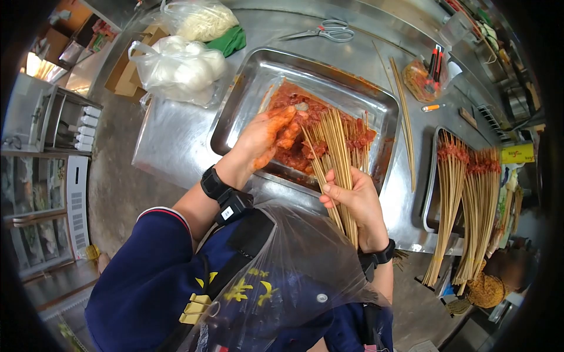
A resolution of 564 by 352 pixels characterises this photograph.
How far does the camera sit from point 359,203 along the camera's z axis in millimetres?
243

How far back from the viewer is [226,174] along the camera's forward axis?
0.263 metres

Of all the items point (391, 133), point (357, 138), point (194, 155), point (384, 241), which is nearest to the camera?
point (384, 241)

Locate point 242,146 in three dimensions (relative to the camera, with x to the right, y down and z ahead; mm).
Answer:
(-48, -39, 254)

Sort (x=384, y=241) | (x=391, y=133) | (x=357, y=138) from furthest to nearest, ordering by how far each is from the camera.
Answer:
(x=391, y=133), (x=357, y=138), (x=384, y=241)

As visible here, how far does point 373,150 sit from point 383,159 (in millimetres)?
32

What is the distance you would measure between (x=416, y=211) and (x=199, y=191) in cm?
51.6

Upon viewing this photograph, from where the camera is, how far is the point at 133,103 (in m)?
1.155

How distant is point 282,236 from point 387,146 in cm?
32.1

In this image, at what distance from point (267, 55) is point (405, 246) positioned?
0.605 m

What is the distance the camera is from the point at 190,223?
0.267 meters

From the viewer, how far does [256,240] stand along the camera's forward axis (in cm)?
19.3

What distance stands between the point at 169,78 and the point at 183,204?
0.249 m

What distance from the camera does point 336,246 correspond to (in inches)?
8.76

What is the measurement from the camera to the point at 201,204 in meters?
0.269

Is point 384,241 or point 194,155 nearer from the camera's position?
point 384,241

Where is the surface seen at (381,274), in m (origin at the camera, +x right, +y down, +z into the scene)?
(0.190, 0.181, 0.250)

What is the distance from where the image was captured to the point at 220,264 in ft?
0.555

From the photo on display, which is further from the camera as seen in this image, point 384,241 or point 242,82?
point 242,82

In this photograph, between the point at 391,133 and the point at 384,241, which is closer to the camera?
the point at 384,241

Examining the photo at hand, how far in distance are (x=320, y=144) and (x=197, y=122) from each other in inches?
12.01

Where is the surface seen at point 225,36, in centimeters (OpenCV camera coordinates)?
(-14.2, -38.6, 38.6)

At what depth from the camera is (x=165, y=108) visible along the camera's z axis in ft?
1.365
